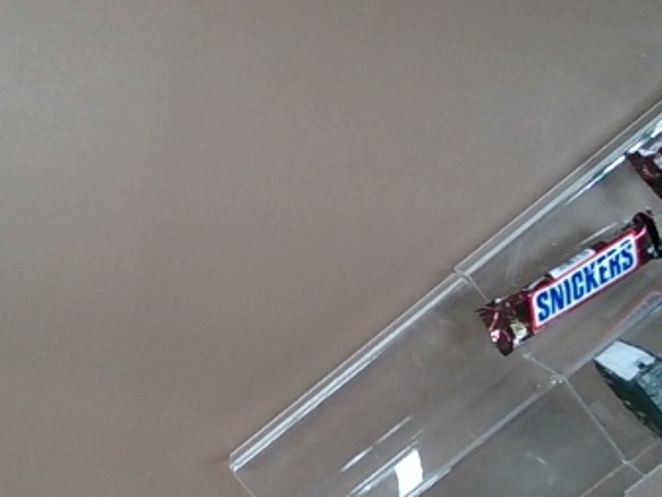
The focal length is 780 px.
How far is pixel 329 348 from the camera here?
606 millimetres

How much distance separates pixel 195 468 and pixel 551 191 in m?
0.349

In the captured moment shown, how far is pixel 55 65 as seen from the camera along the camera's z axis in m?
0.579

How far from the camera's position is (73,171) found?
58.5 centimetres

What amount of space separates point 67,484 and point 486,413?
33.5 centimetres

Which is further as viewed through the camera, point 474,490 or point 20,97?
point 474,490

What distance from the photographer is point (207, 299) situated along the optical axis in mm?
597

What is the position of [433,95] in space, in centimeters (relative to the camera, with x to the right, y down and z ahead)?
(7.5, -11.4, 60.2)

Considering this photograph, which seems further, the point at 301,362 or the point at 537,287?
the point at 301,362

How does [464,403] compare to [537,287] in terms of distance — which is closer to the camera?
[537,287]

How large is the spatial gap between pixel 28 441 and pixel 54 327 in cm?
9.4

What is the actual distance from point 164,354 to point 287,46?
0.252 metres

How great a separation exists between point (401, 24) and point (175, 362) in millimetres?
306

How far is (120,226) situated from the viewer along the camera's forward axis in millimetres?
590

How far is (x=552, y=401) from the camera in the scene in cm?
61.1

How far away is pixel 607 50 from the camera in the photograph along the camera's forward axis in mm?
612

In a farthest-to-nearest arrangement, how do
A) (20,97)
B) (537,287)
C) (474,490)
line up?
(474,490), (20,97), (537,287)

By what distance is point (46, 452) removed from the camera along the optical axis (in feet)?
1.945

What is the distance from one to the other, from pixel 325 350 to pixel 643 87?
0.308 m

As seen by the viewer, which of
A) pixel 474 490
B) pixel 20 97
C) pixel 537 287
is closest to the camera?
pixel 537 287

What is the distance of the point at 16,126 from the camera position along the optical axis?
1.900 feet

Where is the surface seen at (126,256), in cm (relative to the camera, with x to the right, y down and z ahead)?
(-15.7, 0.6, 59.1)

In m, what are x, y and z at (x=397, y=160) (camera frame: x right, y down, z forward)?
(0.050, -0.066, 0.603)
